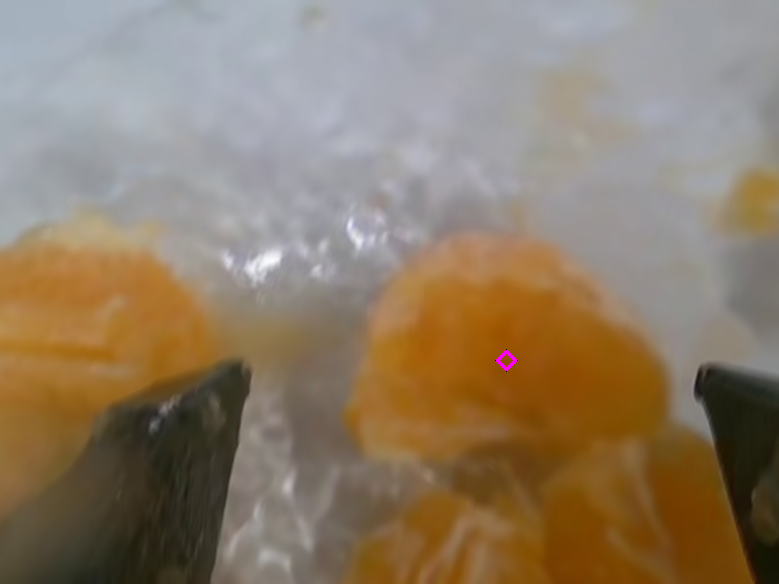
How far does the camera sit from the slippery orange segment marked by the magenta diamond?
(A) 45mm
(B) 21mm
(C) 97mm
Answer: C
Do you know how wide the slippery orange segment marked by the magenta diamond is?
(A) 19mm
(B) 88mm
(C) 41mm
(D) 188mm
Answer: C
